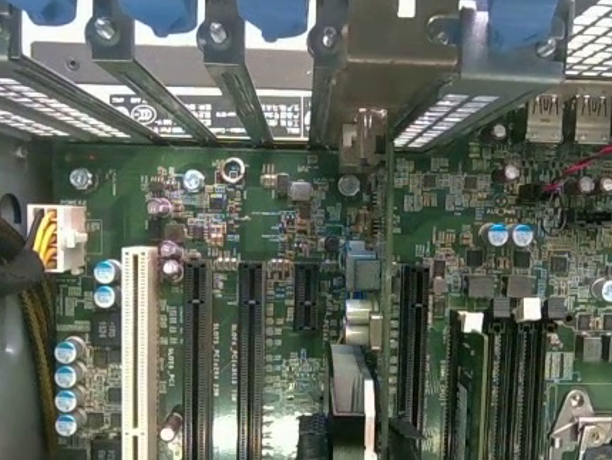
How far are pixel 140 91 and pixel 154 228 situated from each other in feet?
0.29

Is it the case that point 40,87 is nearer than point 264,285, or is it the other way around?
point 40,87

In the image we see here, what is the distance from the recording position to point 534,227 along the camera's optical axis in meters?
0.21

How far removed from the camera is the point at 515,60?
0.344ft

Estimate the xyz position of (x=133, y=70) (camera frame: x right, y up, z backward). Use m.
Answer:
(-0.034, 0.032, -0.114)

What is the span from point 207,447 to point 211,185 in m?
0.10

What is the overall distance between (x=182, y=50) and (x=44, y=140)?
0.402 ft

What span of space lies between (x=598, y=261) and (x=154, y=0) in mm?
191

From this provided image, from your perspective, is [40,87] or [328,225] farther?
[328,225]

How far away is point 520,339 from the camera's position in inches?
8.23

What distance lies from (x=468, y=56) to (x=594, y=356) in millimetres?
157

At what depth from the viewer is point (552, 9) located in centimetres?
9.3

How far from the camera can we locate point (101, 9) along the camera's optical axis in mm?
103

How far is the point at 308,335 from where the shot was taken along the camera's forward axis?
21.4 centimetres

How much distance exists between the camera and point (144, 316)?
0.20m

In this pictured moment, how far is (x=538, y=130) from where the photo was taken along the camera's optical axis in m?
0.20

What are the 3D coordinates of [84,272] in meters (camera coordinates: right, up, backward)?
(-0.083, -0.016, -0.212)

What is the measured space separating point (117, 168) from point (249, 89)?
0.10m

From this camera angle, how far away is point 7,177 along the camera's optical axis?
0.20 meters

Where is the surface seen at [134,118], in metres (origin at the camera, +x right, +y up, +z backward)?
(-0.051, 0.033, -0.169)
